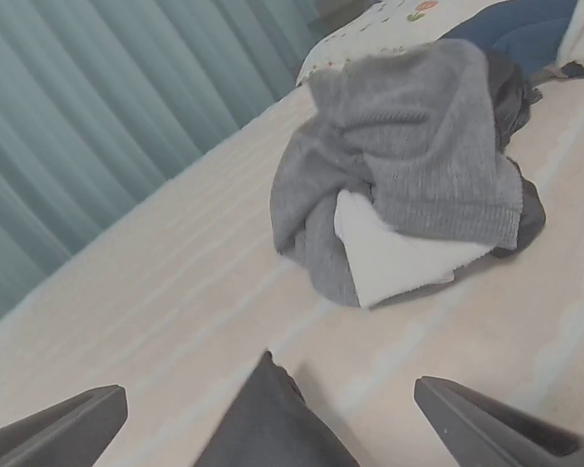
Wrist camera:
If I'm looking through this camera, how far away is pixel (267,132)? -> 790 mm
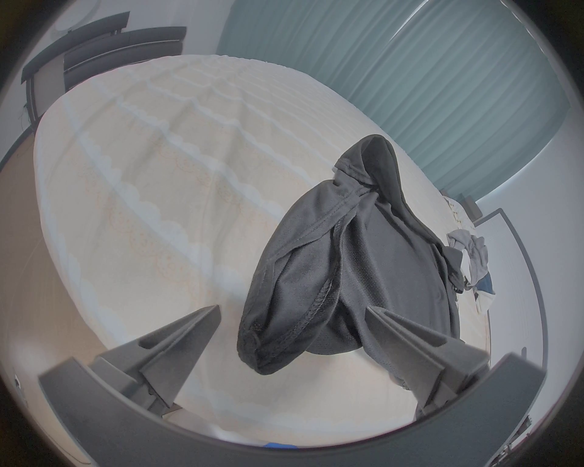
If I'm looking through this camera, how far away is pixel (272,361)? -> 83 mm
